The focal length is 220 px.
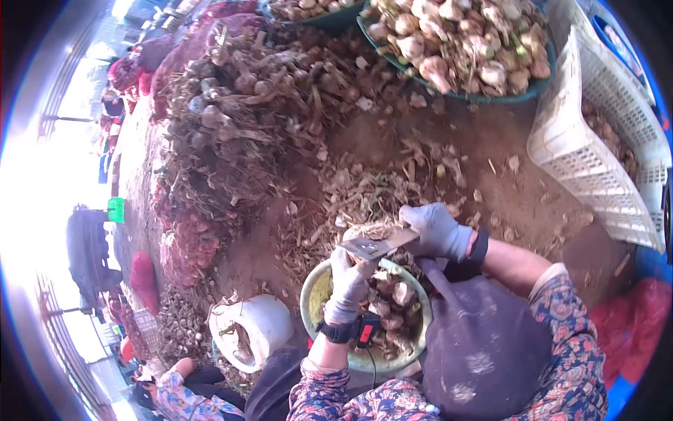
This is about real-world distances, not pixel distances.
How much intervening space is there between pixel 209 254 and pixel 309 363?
0.724m

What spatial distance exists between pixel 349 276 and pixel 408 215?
126 mm

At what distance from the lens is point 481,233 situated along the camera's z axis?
12.04 inches

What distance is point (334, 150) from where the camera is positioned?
2.053 ft

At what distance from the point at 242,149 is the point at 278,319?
56.0 cm

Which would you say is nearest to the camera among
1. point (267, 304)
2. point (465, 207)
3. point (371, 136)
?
point (465, 207)

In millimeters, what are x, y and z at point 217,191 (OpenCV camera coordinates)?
(-452, -84, 626)

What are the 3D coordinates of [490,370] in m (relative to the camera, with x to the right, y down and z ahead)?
(0.094, 0.105, 0.096)

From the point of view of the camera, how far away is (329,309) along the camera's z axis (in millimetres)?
325

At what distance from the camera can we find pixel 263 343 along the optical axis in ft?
1.792

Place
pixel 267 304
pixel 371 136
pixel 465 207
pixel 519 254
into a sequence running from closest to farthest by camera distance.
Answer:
pixel 519 254 < pixel 465 207 < pixel 371 136 < pixel 267 304

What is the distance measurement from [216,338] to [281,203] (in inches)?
22.55

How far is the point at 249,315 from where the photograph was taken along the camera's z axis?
0.575m

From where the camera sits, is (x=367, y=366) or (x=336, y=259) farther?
(x=367, y=366)

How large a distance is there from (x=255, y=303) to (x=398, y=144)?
0.690 m

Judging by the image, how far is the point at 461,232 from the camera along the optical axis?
1.034 ft

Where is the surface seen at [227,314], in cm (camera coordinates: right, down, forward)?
(-38.3, 30.3, 53.5)

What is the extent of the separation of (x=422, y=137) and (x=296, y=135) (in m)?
0.338

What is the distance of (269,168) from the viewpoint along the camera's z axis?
0.608 m

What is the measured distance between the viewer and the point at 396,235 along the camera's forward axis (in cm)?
31.1

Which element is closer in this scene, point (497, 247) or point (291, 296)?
point (497, 247)

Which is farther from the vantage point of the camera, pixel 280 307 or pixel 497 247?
pixel 280 307

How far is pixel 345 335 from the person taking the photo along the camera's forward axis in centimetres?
31.7
